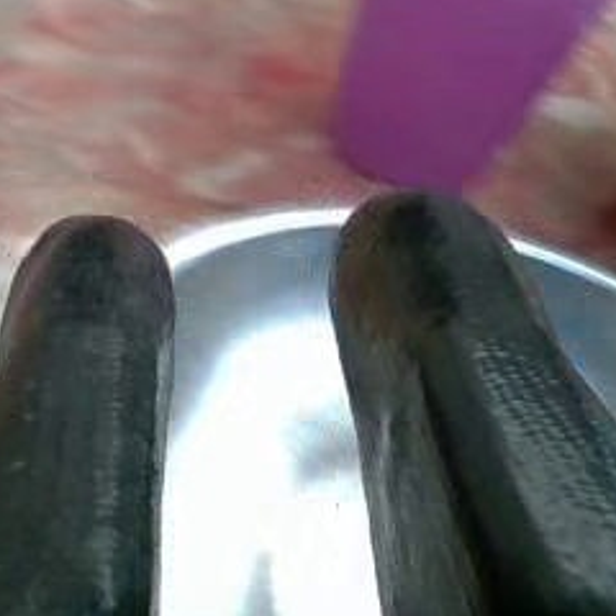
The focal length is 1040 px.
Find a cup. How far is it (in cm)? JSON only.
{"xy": [435, 111], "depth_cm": 29.0}
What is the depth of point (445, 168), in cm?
30.1
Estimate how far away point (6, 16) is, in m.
0.367
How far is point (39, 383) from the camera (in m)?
0.070
